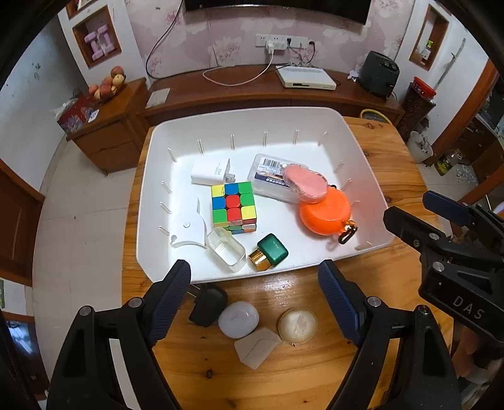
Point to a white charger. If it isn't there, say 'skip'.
(209, 172)
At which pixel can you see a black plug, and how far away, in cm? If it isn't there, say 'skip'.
(207, 304), 21.8 cm
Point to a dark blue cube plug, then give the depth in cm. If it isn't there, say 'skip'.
skip
